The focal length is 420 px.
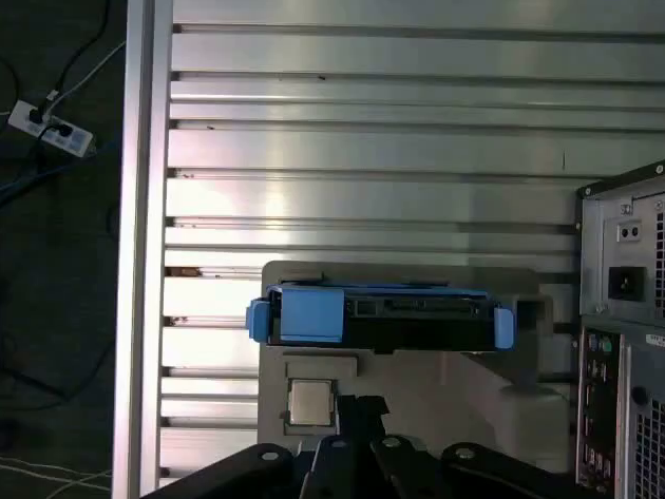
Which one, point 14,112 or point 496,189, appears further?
point 14,112

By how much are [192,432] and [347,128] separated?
0.275 m

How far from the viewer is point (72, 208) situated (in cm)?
116.7

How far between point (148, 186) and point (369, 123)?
189mm

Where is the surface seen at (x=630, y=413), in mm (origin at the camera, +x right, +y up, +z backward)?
(195, -107, -270)

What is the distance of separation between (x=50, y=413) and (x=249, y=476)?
4.463 ft

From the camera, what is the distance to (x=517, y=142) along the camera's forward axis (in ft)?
1.124

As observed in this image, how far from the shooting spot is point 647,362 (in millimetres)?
258

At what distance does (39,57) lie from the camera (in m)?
1.201

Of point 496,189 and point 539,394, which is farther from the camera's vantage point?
point 496,189

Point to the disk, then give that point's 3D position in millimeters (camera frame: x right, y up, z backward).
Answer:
(381,317), at (21, -29, -180)

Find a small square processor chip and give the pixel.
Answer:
(309, 402)

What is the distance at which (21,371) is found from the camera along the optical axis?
114.5 cm

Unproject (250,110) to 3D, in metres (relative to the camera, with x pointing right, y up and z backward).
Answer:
(-0.067, 0.114, -0.344)

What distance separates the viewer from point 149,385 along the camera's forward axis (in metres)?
0.330

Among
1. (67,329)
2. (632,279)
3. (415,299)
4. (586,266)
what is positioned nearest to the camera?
(415,299)

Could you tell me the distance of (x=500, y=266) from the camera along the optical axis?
0.336 m

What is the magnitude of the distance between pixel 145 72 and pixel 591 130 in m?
0.371

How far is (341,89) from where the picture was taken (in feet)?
1.134
